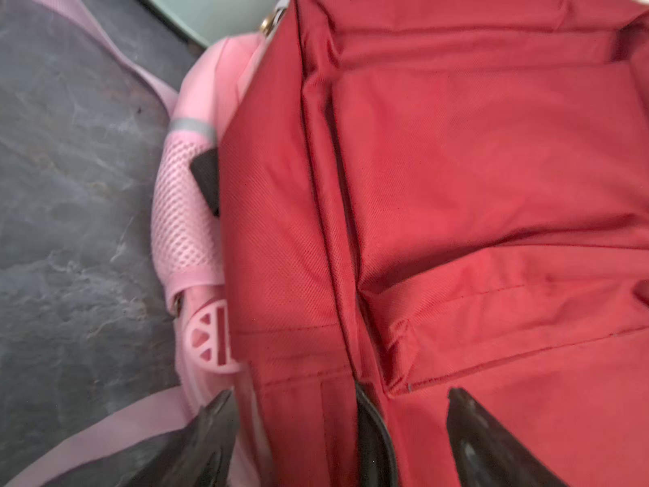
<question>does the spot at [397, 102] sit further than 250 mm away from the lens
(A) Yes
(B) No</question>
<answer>(B)</answer>
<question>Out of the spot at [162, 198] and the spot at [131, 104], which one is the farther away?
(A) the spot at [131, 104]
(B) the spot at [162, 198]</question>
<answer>(A)</answer>
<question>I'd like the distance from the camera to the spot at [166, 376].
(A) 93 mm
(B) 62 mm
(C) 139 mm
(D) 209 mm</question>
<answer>(C)</answer>
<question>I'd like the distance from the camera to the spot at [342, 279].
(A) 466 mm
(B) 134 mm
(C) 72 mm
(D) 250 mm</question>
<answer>(B)</answer>
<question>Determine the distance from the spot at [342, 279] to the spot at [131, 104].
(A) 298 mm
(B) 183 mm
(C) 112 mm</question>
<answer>(B)</answer>
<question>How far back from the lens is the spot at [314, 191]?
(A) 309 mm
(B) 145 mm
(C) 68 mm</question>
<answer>(B)</answer>
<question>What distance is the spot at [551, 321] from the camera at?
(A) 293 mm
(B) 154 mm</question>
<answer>(B)</answer>
